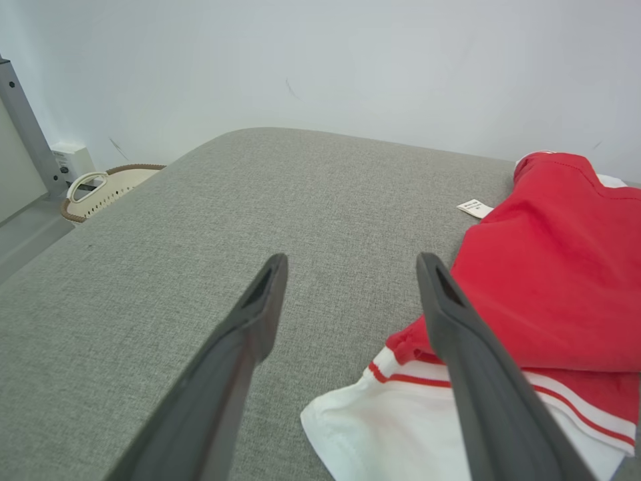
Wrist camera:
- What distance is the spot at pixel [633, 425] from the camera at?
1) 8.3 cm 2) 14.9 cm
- 2
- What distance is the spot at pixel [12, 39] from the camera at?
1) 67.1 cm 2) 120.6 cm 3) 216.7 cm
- 1
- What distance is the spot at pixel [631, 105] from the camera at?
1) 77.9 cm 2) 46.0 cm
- 2
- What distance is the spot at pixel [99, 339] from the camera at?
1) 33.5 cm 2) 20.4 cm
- 2
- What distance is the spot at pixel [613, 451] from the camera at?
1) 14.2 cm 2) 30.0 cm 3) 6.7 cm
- 1
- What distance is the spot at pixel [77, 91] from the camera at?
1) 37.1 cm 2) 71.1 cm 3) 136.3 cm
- 2
